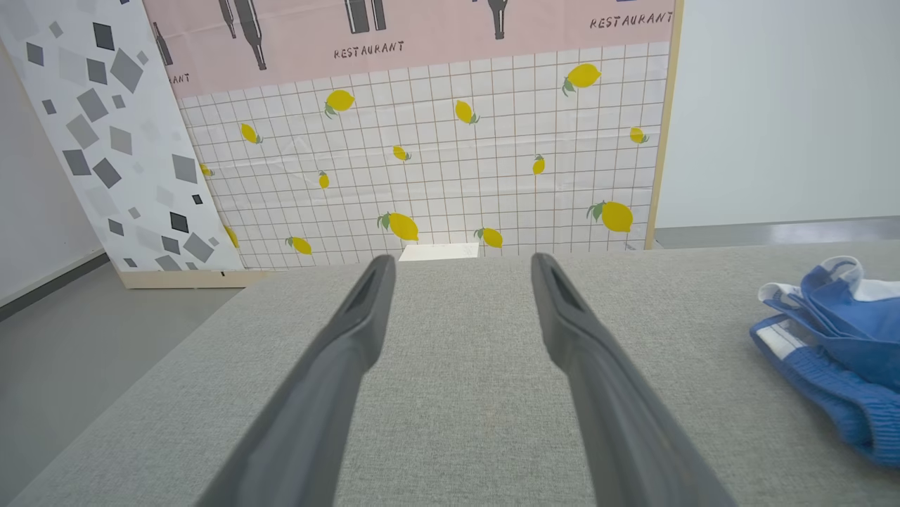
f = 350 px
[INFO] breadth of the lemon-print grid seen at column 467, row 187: 18.5 in
